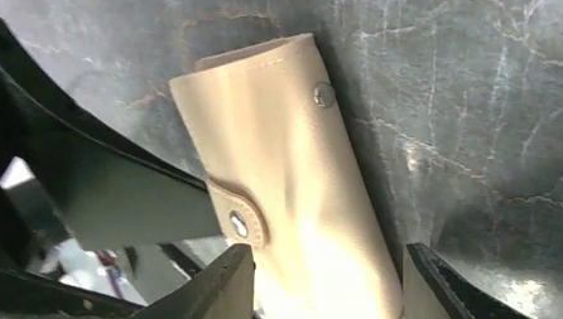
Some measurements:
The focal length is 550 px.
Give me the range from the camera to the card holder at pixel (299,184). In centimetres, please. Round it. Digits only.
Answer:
15
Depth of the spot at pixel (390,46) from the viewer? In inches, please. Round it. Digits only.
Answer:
5
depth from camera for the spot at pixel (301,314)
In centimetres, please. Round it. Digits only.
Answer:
19
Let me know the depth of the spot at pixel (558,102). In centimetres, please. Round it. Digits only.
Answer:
10
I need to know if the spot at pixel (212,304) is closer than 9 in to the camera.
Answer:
yes
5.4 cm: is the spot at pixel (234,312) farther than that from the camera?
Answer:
yes
